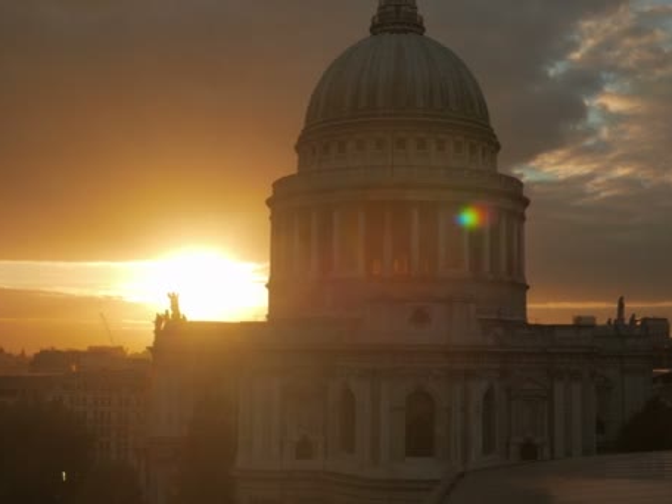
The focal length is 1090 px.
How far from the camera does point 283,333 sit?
76.2m

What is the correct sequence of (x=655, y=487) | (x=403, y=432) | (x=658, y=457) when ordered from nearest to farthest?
(x=655, y=487), (x=658, y=457), (x=403, y=432)

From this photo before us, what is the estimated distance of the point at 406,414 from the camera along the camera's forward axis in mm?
71060

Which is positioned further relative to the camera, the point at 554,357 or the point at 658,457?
the point at 554,357

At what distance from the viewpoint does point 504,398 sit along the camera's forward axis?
74.6 meters

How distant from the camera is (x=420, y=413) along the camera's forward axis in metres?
71.4

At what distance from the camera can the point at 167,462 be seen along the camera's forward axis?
77483 millimetres

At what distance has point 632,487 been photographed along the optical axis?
2963 cm

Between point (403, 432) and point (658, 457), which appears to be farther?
point (403, 432)

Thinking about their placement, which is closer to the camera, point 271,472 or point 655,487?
point 655,487

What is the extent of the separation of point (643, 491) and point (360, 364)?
144 ft

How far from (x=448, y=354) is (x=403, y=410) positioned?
15.5 ft

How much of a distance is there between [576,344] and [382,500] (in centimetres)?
1800

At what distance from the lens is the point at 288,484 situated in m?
73.5

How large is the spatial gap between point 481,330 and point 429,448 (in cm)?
872

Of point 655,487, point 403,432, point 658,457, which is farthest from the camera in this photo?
point 403,432

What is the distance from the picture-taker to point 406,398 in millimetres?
71248

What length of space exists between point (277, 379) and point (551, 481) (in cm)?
4329

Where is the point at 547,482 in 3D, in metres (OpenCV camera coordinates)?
(6.38, 6.96, 32.92)

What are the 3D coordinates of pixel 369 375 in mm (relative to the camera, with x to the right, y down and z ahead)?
(2175, 8083, 71469)

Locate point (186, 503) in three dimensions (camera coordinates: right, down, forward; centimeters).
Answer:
(-1004, 1688, 7294)

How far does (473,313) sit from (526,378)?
6.11 meters

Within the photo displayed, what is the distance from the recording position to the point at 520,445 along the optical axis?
7472 centimetres
